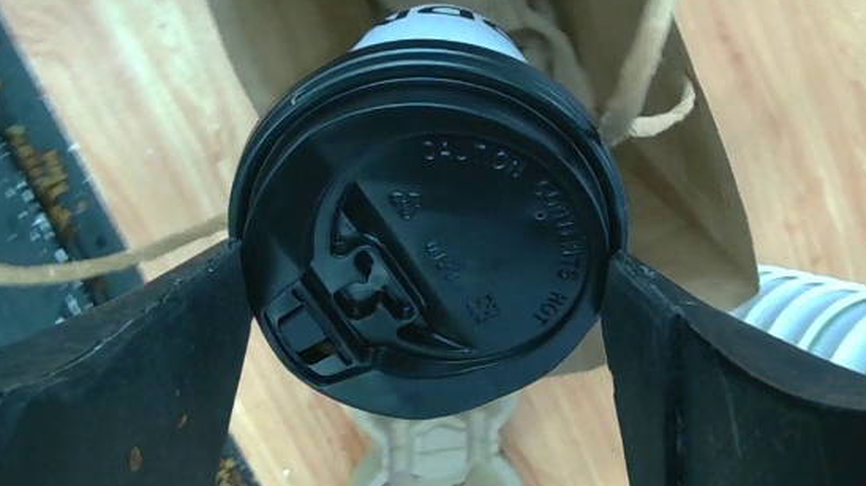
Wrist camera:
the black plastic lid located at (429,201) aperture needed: 8cm
